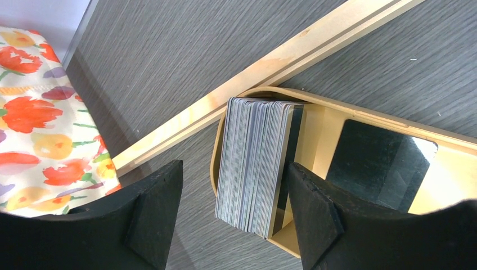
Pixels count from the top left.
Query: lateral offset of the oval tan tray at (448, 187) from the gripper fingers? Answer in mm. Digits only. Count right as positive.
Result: 127
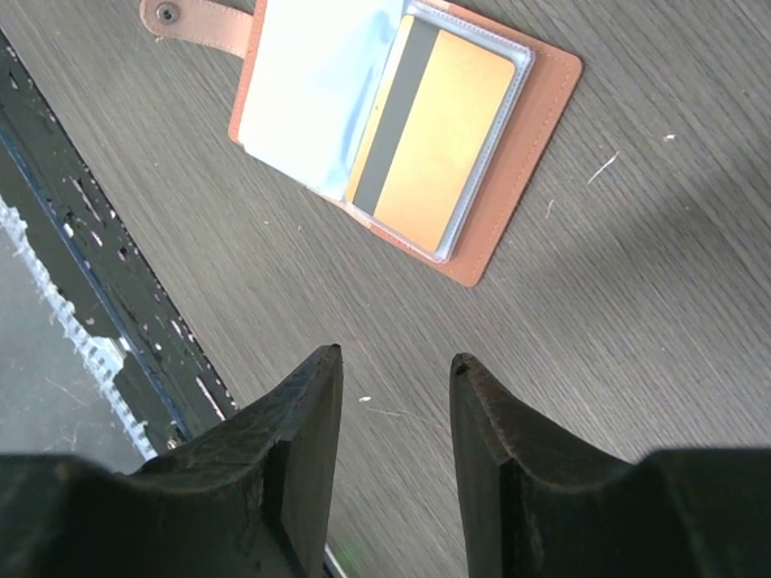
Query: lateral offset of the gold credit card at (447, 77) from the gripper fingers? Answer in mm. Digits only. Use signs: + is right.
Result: 20
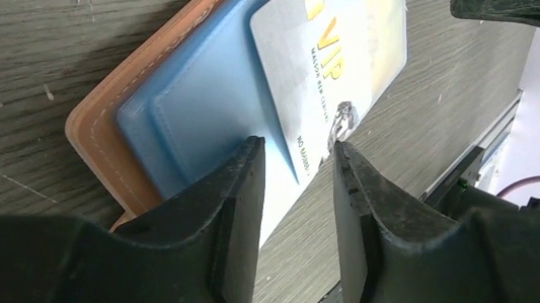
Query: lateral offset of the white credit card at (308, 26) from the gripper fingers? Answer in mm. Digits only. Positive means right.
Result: 4
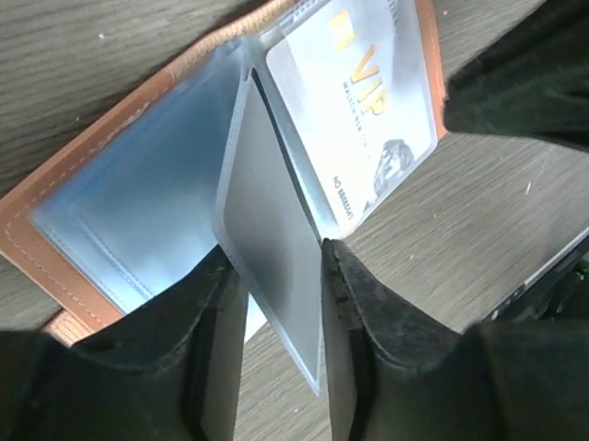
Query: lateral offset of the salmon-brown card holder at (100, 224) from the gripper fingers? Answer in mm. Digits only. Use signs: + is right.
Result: -49
